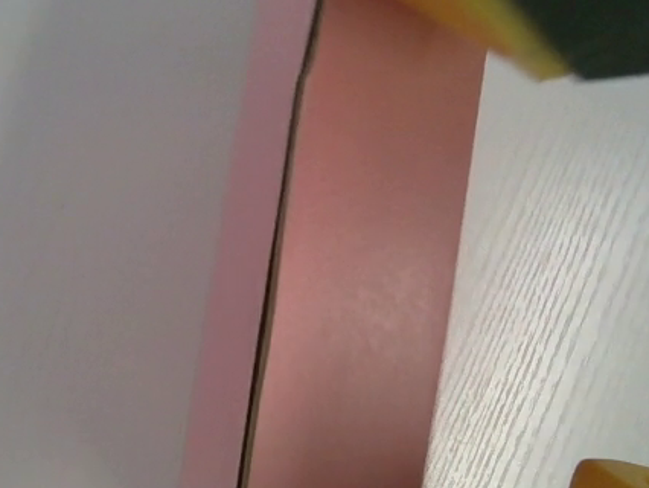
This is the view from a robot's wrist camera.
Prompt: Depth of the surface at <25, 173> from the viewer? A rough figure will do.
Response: Around 0.20 m.

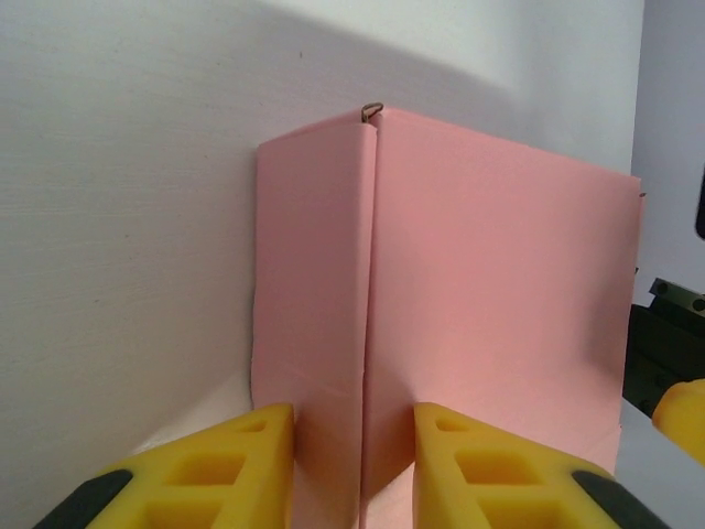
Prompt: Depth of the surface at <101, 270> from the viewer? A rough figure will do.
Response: Around 0.08 m.

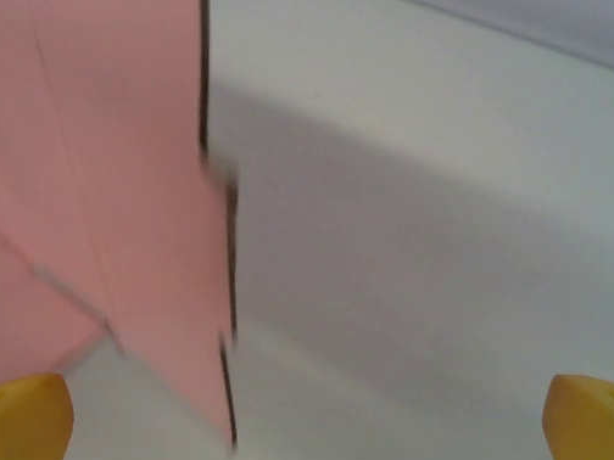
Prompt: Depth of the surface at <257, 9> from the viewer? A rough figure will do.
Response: Around 0.44 m.

